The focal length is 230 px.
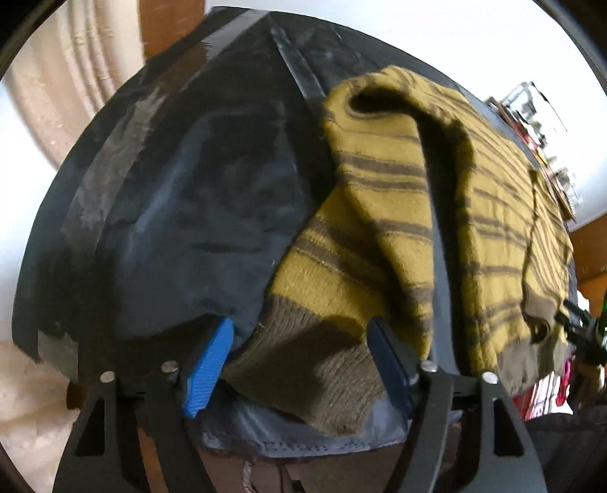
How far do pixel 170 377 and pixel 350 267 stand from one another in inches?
4.49

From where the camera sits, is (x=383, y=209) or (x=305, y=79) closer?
(x=383, y=209)

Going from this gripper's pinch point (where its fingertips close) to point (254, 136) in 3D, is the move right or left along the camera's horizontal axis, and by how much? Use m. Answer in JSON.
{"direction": "left", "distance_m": 0.036}

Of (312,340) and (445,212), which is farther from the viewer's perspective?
(445,212)

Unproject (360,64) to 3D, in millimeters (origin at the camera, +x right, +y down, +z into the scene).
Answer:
(77, -251, 226)

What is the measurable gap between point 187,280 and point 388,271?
0.122m

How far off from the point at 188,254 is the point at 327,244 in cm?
8.6

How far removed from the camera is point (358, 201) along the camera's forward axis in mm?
141

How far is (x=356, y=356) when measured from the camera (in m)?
0.126

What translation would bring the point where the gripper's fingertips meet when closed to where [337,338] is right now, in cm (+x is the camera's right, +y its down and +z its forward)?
(2.1, 1.4, 0.0)

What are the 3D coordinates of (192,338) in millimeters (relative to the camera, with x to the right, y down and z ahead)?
(-61, 47, 115)

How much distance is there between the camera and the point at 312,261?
0.463 ft

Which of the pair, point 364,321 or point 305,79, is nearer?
point 364,321

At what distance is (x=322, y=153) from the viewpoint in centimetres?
16.8

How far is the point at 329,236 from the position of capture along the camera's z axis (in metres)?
0.146

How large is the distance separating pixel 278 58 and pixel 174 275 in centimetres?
25.3

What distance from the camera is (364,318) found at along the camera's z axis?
0.135 m

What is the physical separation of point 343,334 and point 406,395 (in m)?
0.069

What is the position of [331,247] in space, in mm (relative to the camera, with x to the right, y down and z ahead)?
(18, -4, 145)

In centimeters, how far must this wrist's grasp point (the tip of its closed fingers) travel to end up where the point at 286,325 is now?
1.0

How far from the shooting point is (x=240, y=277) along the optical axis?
0.436 feet

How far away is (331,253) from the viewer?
0.143 m

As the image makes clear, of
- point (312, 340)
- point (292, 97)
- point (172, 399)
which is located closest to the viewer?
point (172, 399)

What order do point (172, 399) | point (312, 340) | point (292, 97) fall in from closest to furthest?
point (172, 399) → point (312, 340) → point (292, 97)

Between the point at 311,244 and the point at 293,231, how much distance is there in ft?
0.045

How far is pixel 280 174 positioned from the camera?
15.6 centimetres

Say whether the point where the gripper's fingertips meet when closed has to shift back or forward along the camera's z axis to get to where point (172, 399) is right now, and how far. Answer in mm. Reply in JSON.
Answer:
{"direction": "back", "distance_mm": 76}
